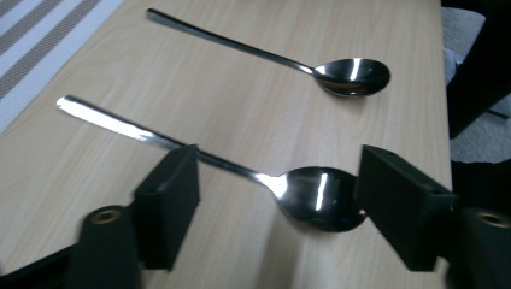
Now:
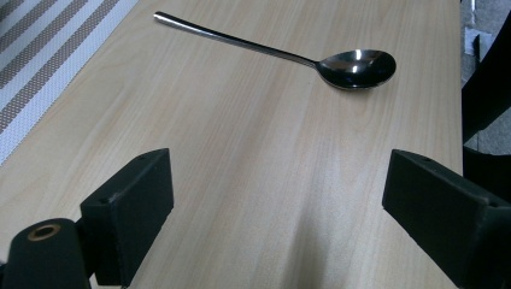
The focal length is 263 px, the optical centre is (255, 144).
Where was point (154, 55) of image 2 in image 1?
[147, 54]
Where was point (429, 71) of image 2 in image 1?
[417, 82]
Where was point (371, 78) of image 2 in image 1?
[367, 87]
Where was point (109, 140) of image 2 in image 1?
[97, 142]
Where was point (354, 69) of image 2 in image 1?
[351, 77]
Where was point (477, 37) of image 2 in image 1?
hidden
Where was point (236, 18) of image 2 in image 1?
[232, 20]
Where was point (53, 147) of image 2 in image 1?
[33, 148]
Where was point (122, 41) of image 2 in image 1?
[111, 37]
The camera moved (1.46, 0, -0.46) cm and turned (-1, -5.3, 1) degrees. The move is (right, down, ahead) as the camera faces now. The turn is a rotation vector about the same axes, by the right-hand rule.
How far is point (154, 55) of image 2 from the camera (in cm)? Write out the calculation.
In image 1: (147, 54)
Lens distortion: small
With the camera's turn undone = (147, 54) rotated by (1, 5.3, -1) degrees = (172, 54)
Shift in x = 172 - 154 = 18 px
Pixels from centre = 172 - 255 = -83 px
Depth = (focal length * move right - pixels from centre * move ahead) / shift = (263 * 1.46 - (-83) * (-0.46)) / 18 = (383.98 - 38.18) / 18 = 345.8 / 18 = 19.2 cm
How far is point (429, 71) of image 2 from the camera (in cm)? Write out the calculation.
In image 1: (417, 82)
Lens distortion: small
With the camera's turn undone = (417, 82) rotated by (1, 5.3, -1) degrees = (452, 70)
Shift in x = 452 - 429 = 23 px
Pixels from centre = 452 - 255 = 197 px
Depth = (focal length * move right - pixels from centre * move ahead) / shift = (263 * 1.46 - 197 * (-0.46)) / 23 = (383.98 - (-90.62)) / 23 = 474.6 / 23 = 20.6 cm
